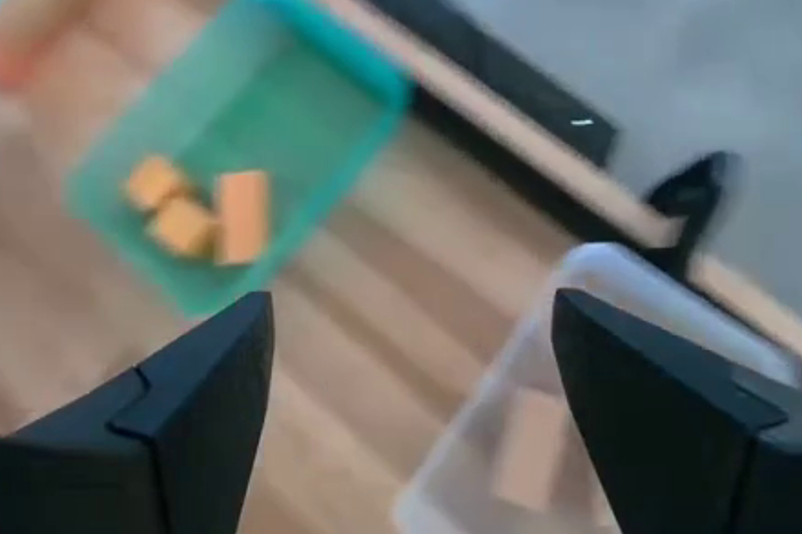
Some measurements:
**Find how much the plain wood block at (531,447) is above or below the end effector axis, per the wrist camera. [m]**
0.185 down

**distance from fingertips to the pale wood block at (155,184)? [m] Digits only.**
0.318

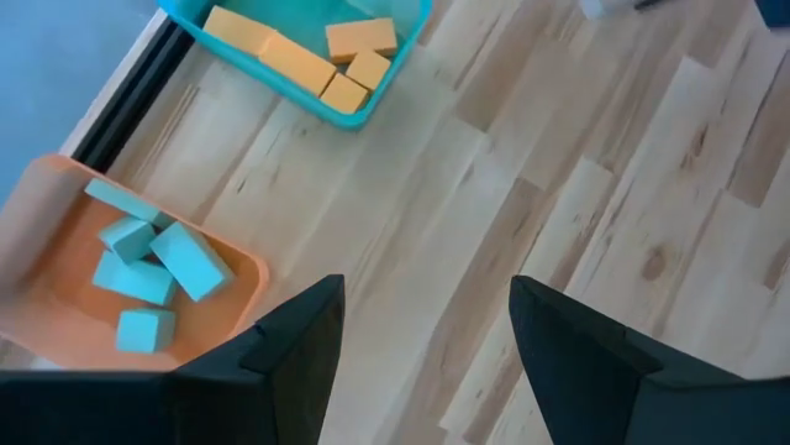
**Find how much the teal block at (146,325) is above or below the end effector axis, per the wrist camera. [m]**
0.123 down

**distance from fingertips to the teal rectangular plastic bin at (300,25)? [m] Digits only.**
0.345

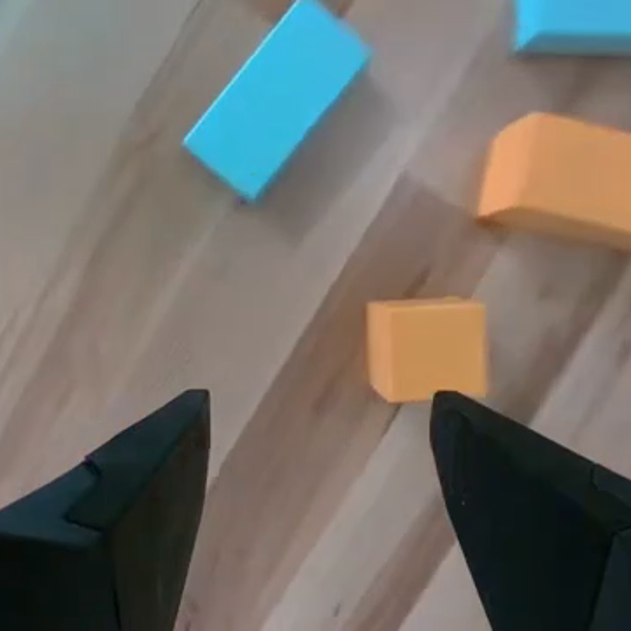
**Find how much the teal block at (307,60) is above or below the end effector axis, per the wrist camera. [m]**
0.071 up

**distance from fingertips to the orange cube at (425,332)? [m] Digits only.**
0.070

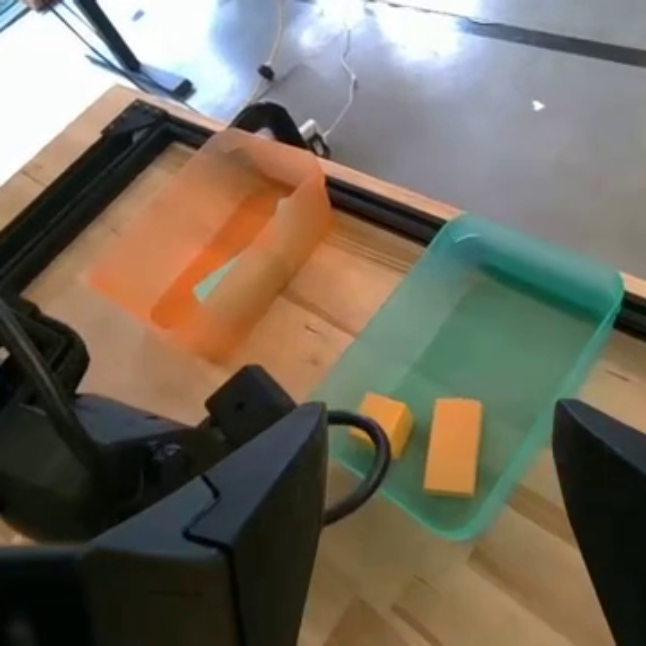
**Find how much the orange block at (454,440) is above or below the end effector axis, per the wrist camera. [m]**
0.146 down

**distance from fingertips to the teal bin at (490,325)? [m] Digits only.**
0.325

